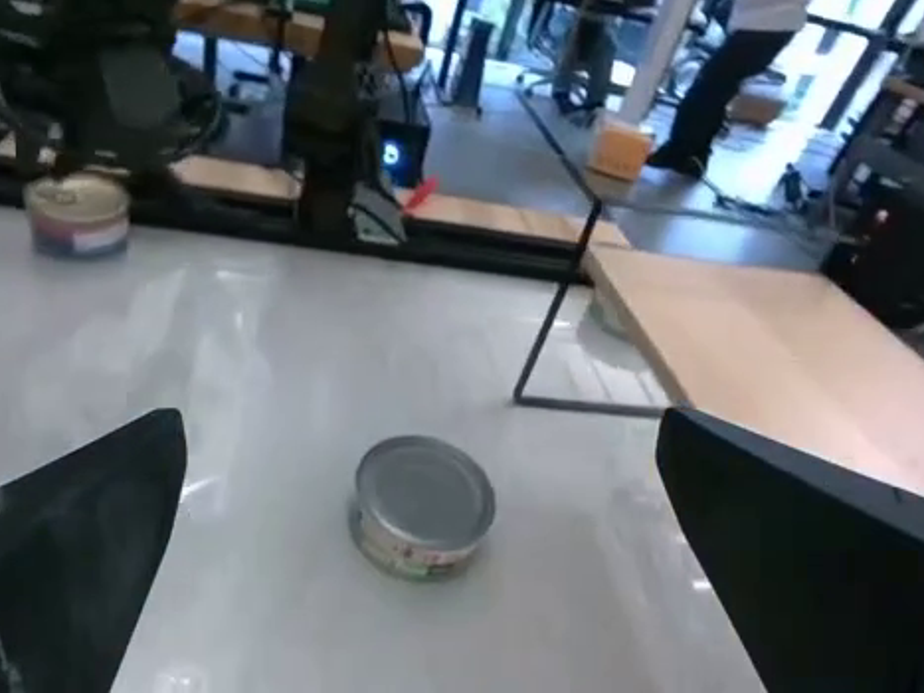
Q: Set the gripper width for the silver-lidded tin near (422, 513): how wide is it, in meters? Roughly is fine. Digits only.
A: 0.08
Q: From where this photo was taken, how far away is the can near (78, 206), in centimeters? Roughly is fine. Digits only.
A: 55
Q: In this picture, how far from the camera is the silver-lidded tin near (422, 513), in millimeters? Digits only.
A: 375
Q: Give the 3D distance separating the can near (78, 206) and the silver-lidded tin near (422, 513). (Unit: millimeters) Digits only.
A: 399
